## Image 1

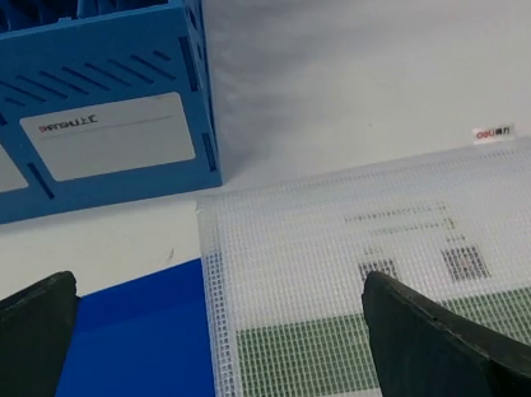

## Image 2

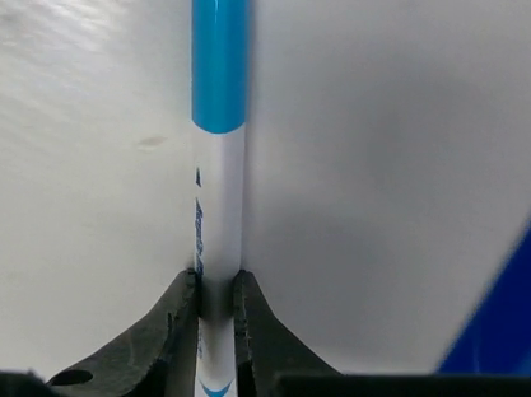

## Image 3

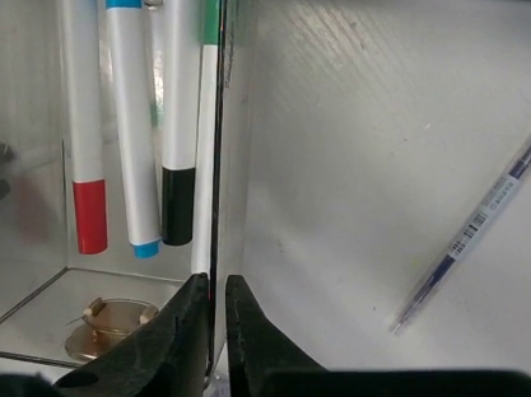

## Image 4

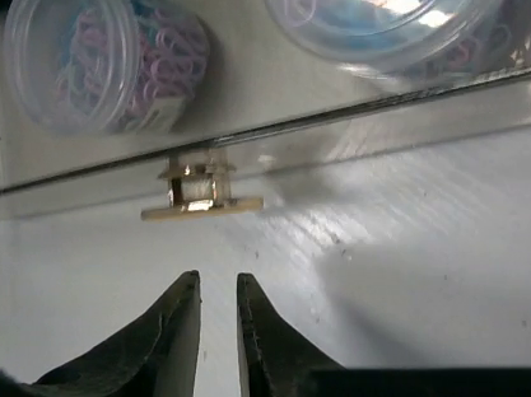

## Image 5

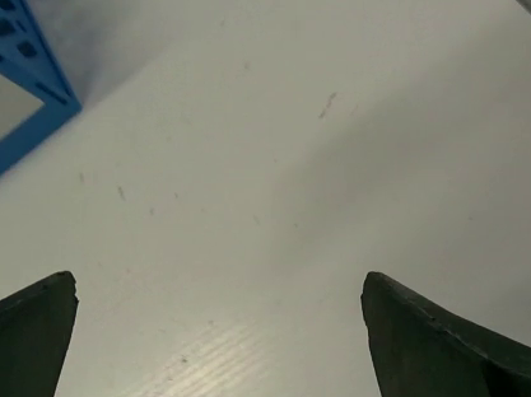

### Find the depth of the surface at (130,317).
30.7 centimetres

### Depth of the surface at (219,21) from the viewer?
34.5 centimetres

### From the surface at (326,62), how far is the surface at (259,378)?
19.4 centimetres

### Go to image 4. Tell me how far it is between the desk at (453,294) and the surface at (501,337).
1.8 centimetres

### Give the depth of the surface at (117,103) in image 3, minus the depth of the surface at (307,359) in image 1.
-6.0 centimetres

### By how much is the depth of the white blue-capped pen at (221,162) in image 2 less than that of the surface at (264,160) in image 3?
14.8 centimetres

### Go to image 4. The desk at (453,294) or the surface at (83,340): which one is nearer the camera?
the desk at (453,294)

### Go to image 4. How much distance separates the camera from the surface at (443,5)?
12.0 centimetres

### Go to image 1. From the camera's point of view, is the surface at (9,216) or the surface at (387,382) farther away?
the surface at (9,216)

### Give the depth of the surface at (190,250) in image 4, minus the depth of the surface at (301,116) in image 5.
-9.7 centimetres

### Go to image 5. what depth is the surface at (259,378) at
27.8 centimetres

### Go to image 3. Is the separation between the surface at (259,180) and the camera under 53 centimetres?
yes

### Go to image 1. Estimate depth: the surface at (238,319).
25.5 centimetres

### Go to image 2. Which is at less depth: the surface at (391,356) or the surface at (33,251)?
the surface at (33,251)

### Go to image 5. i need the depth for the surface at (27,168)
35.9 centimetres

